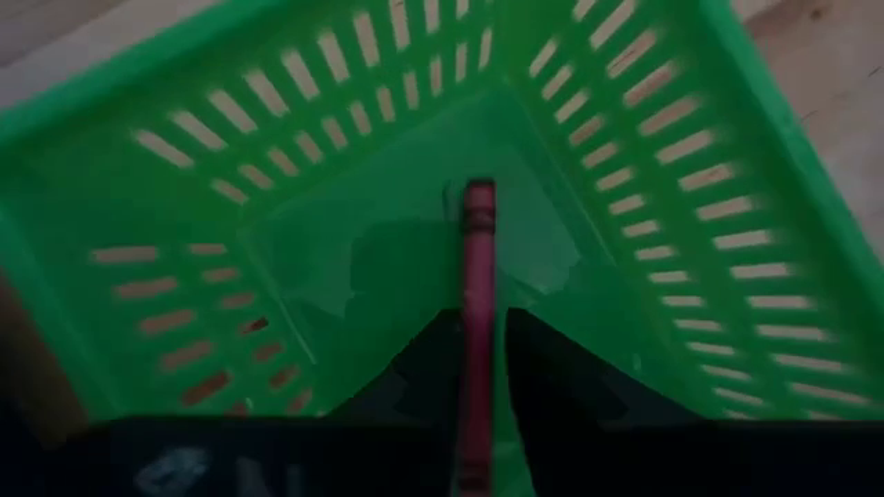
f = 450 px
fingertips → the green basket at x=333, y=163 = 5.9 cm
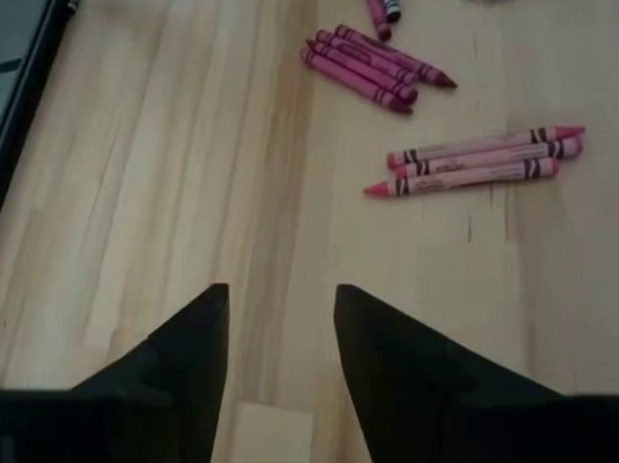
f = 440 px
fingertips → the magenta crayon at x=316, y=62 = 22.8 cm
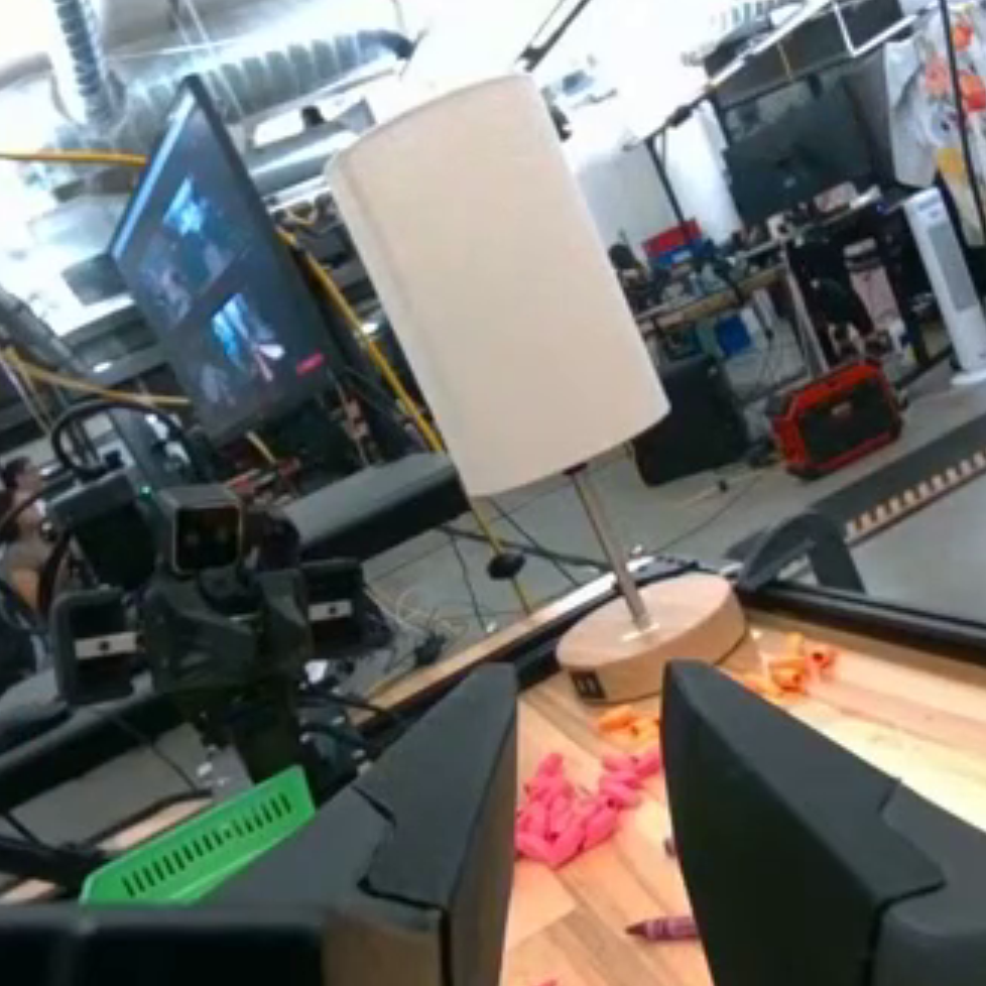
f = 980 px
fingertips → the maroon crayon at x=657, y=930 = 36.0 cm
